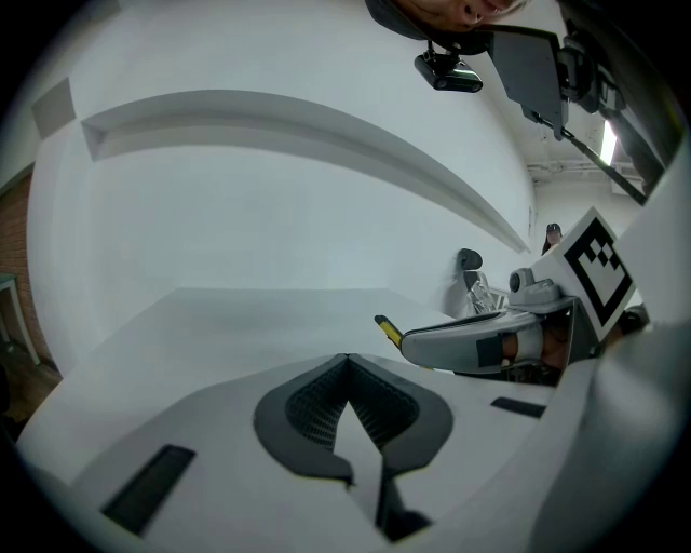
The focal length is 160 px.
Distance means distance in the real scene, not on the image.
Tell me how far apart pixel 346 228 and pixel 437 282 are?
745mm

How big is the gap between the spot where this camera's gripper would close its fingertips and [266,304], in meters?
0.485

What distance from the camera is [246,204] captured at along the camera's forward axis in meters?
0.531

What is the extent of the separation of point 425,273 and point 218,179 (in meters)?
1.146

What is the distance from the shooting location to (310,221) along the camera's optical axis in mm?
640

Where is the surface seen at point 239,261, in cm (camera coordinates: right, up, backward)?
(-41.5, 6.0, -56.8)

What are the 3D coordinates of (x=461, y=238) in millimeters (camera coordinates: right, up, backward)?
(847, 287, -1030)

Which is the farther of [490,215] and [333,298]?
[490,215]

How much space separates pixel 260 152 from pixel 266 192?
0.167 metres

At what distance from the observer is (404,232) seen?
32.51 inches

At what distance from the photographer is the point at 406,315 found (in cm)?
59.5

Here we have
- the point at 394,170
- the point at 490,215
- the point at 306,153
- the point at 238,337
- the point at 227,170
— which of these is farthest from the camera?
the point at 490,215

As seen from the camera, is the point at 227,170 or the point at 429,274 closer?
the point at 227,170

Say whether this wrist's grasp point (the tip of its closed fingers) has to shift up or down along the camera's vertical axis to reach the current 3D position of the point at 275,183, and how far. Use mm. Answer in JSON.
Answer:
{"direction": "up", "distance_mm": 419}

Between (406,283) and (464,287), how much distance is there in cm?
71.4

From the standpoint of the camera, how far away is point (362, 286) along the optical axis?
80.7 centimetres

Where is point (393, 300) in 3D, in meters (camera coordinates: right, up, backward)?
(0.218, -0.108, -0.725)

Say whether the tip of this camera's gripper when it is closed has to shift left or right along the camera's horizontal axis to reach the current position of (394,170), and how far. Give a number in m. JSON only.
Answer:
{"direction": "right", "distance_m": 0.239}

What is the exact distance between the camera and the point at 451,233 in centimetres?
97.5

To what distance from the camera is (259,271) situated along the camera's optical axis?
0.607 metres

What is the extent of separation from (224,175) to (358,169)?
56.1 centimetres

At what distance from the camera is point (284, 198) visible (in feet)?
1.900

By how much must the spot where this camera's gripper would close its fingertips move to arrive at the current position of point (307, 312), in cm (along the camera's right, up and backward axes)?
(-13.1, -6.0, -39.5)

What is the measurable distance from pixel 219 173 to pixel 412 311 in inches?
37.03

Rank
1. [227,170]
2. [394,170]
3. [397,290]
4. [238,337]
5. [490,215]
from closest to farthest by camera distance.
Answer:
1. [238,337]
2. [227,170]
3. [394,170]
4. [397,290]
5. [490,215]

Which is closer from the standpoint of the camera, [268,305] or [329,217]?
[268,305]

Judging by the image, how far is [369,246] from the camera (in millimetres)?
770
